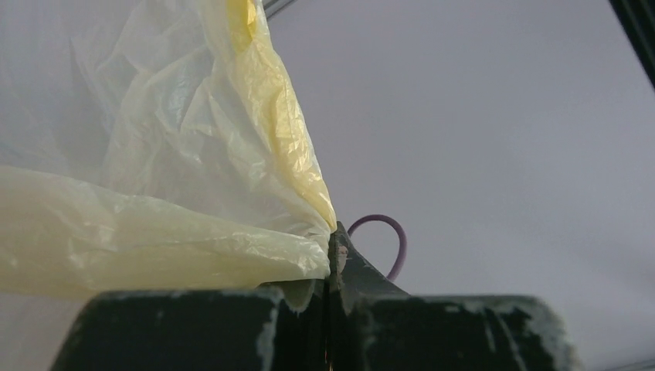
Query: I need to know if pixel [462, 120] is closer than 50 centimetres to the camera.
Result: Nope.
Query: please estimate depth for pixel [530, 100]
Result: Maybe 64.8 centimetres.
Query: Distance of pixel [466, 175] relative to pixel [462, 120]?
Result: Approximately 11.6 centimetres.
